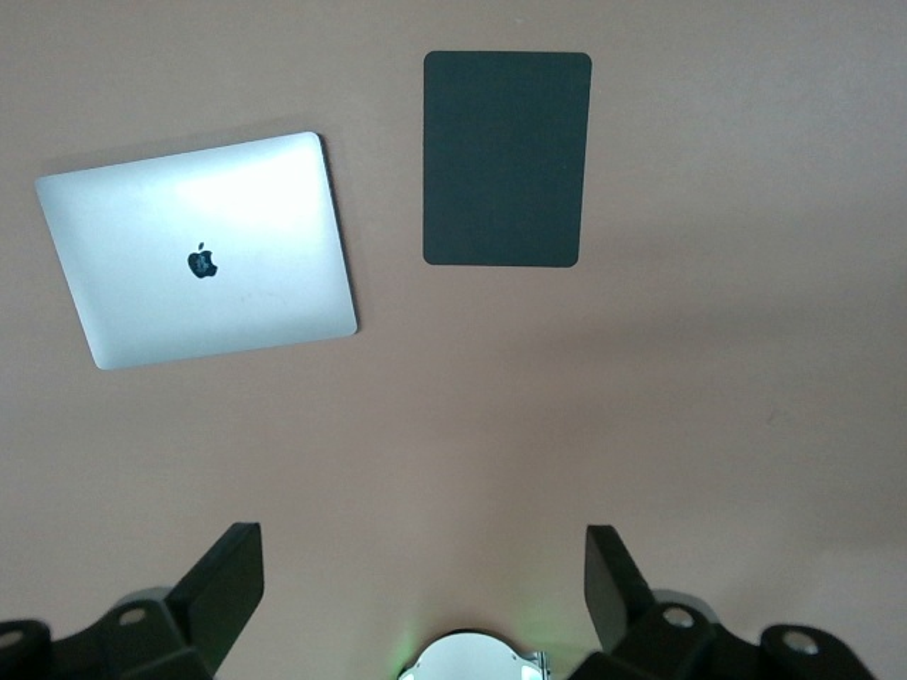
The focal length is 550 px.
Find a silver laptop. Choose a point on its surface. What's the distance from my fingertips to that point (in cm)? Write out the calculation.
Where the fingertips would meet: pixel (423, 553), depth ≈ 16.4 cm
Silver laptop: pixel (200, 254), depth ≈ 58.1 cm
Ahead = object depth - fingertip depth = 58.1 - 16.4 = 41.7 cm
Right of the fingertips ≈ -26.3 cm
Down from the fingertips ≈ -16.0 cm
Distance = sqrt(ahead^2 + right^2 + down^2) = sqrt(41.7^2 + (-26.3)^2 + (-16.0)^2) = 51.8 cm
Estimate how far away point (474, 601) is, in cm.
69.9
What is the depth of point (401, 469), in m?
0.651
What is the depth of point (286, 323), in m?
0.600
